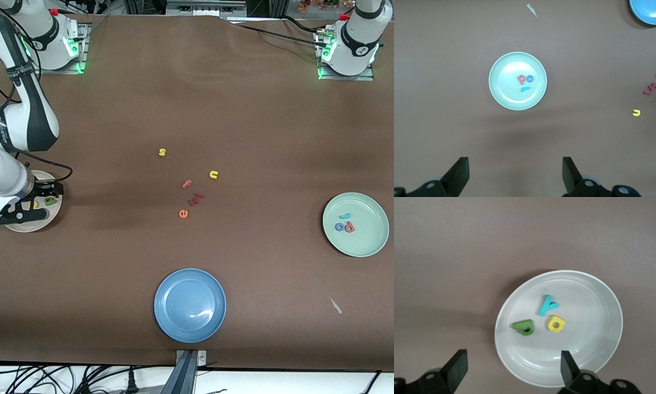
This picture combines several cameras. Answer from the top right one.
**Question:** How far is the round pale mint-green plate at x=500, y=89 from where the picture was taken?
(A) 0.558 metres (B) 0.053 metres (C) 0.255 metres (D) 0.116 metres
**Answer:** (A)

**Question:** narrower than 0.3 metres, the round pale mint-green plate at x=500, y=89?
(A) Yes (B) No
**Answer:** (A)

